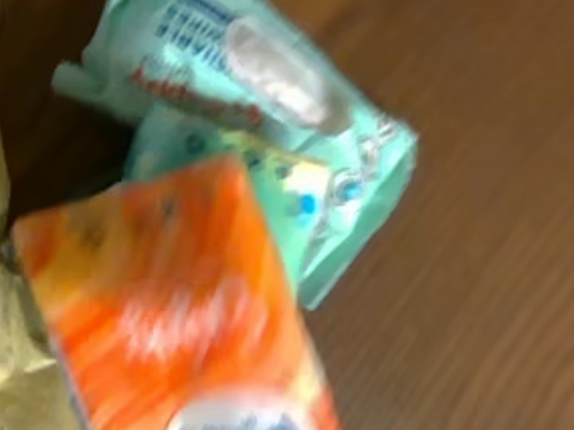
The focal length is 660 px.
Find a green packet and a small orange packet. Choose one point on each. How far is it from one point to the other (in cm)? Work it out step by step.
Green packet: at (193, 47), depth ≈ 18.4 cm
Small orange packet: at (152, 267), depth ≈ 13.8 cm
Gap across the image ≈ 6.4 cm
Depth gap = 18.4 - 13.8 = 4.6 cm
Straight-line distance = √(gap across the image² + depth gap²) = √(6.4² + 4.6²) = 7.9 cm
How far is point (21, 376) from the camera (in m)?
0.18
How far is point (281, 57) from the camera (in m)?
0.20
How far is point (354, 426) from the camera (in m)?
0.24
